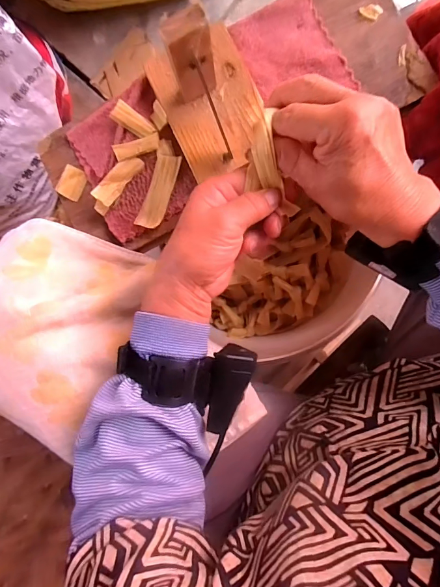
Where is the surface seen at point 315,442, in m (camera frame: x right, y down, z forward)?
(0.083, 0.130, 0.325)

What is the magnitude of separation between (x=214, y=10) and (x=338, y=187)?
0.645 metres

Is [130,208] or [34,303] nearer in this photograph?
[34,303]

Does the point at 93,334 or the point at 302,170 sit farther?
the point at 93,334

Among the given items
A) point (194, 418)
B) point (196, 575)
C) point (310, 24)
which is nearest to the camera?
point (196, 575)

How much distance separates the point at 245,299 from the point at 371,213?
1.085 feet

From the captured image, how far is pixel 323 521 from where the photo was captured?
0.776 feet

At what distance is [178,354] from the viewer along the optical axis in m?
0.286

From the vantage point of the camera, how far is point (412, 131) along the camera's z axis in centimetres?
37.4

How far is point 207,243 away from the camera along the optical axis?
0.266 m

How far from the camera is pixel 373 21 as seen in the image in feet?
1.191

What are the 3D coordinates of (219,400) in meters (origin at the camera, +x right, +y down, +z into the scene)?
(0.000, 0.087, 0.304)

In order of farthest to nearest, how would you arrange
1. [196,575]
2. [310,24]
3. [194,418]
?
1. [310,24]
2. [194,418]
3. [196,575]

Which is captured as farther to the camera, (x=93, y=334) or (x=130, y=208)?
(x=130, y=208)

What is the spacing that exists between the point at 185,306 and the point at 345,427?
0.173 meters

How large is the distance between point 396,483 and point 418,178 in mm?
210

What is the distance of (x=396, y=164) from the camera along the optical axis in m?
0.255

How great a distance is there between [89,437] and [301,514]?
0.550 ft

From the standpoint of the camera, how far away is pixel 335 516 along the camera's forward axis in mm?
238

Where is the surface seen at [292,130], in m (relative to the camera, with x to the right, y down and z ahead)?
(0.051, -0.114, 0.261)

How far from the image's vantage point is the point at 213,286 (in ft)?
0.975

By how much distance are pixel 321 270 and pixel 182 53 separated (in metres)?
0.314

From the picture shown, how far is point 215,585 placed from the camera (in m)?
0.229
